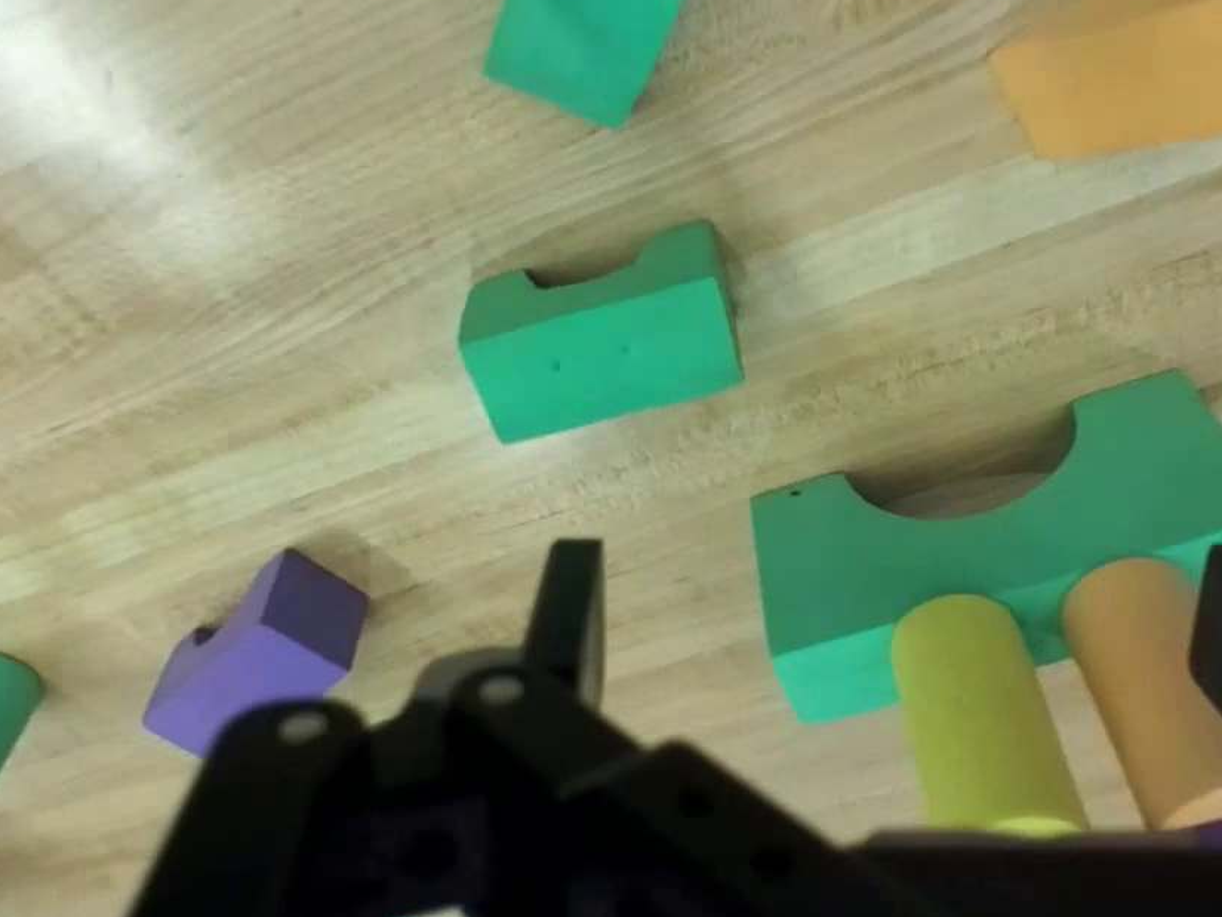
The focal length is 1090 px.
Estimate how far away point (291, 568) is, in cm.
38.1
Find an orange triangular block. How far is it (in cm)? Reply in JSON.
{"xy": [1185, 57], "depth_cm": 26.2}
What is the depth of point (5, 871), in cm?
50.7
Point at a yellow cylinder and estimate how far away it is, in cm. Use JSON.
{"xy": [988, 753], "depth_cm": 27.4}
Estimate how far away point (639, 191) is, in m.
0.314
